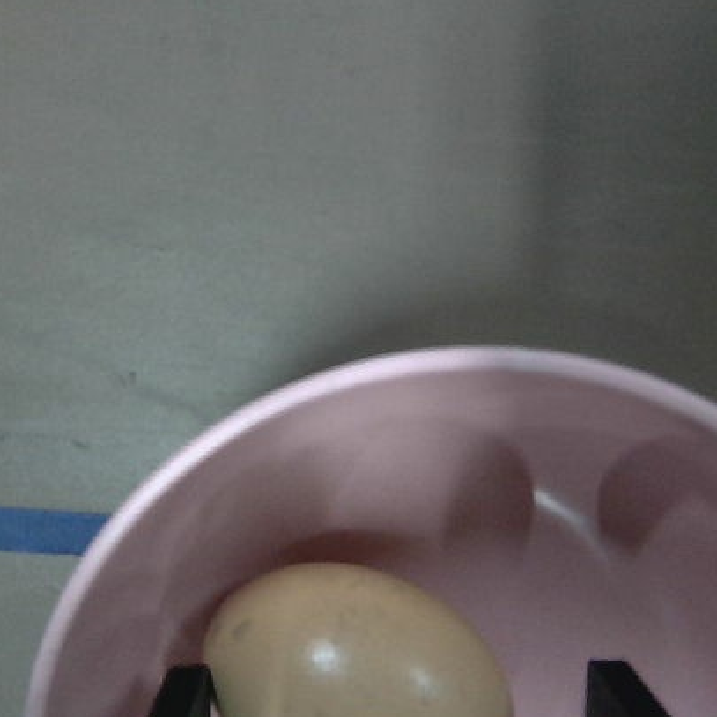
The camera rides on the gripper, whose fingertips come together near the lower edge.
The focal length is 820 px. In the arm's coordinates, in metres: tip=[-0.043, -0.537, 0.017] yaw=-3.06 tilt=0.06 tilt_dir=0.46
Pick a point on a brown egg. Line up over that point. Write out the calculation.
Brown egg: pixel (358, 689)
Going straight down, the gripper lands at: (393, 698)
Offset right in the picture: about -0.007 m
Offset up in the picture: about 0.013 m
Picture right, in the arm's axes = (cos(yaw), sin(yaw)) = (cos(-3.06), sin(-3.06)) = (-0.997, -0.082)
Picture up, in the arm's axes = (-sin(yaw), cos(yaw)) = (0.082, -0.997)
Move = offset right * picture right + offset up * picture up = -0.007 * (-0.997, -0.082) + 0.013 * (0.082, -0.997) = (0.008, -0.012) m
New position = tip + move = (-0.043, -0.537) + (0.008, -0.012) = (-0.035, -0.549) m
Distance to move = sqrt(0.008^2 + (-0.012)^2) = 0.014 m
Already lined up (within 0.02 m)? 0.014 < 0.02, so yes
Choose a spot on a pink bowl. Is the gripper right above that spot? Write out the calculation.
Pink bowl: pixel (582, 504)
Going straight down, the gripper lands at: (393, 698)
Offset right in the picture: about 0.036 m
Offset up in the picture: about 0.037 m
Picture right, in the arm's axes = (cos(yaw), sin(yaw)) = (cos(-3.06), sin(-3.06)) = (-0.997, -0.082)
Picture up, in the arm's axes = (-sin(yaw), cos(yaw)) = (0.082, -0.997)
Move = offset right * picture right + offset up * picture up = 0.036 * (-0.997, -0.082) + 0.037 * (0.082, -0.997) = (-0.033, -0.040) m
New position = tip + move = (-0.043, -0.537) + (-0.033, -0.040) = (-0.076, -0.577) m
Distance to move = sqrt((-0.033)^2 + (-0.040)^2) = 0.052 m
Lined up (within 0.02 m)? 0.052 >= 0.02, so no
